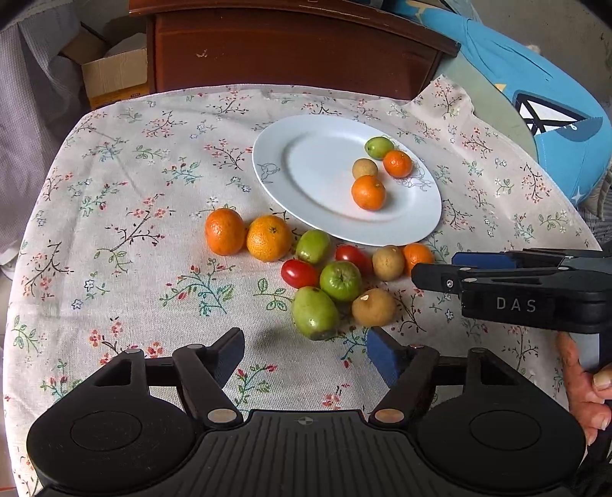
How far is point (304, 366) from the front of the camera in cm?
17.2

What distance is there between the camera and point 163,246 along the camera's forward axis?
0.20m

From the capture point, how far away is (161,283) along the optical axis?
0.18 metres

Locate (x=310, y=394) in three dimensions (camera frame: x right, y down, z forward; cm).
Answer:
(0.2, 8.1, 16.2)

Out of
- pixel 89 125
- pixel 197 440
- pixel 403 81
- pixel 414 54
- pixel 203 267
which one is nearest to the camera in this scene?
pixel 197 440

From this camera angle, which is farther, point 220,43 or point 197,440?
point 220,43

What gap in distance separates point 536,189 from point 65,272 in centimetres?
52.5

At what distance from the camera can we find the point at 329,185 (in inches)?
10.61

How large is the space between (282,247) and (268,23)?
304mm

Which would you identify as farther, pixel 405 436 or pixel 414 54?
pixel 414 54

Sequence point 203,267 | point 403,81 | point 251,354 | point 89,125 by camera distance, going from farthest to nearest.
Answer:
point 403,81
point 89,125
point 203,267
point 251,354

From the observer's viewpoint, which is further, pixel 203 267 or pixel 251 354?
pixel 203 267

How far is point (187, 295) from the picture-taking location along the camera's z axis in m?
0.18

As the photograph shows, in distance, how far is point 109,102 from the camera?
0.36m

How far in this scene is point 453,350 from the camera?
198mm

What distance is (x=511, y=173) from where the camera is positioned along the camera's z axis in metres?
0.32

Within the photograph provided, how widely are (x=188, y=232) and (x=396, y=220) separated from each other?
0.606 feet

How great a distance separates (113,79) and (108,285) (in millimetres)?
414

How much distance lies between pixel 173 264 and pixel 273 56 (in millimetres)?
313

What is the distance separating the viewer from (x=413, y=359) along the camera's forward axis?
0.09 meters

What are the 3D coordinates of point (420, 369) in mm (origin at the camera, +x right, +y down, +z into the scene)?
(37, 34, 82)

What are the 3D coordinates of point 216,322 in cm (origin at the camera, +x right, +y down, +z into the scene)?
(-5.9, 3.9, 17.9)

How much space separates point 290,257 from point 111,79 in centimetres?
46.4
